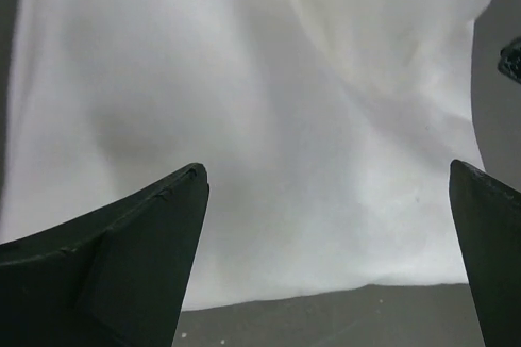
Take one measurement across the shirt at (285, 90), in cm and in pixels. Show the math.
Actual size ≈ 24.3 cm
Edges: (11, 74), (470, 102)
Apparent size = sqrt((470 - 11)^2 + (102 - 74)^2) = 460 px
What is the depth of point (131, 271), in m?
0.092
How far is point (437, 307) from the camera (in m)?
0.286
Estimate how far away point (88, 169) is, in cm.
15.9
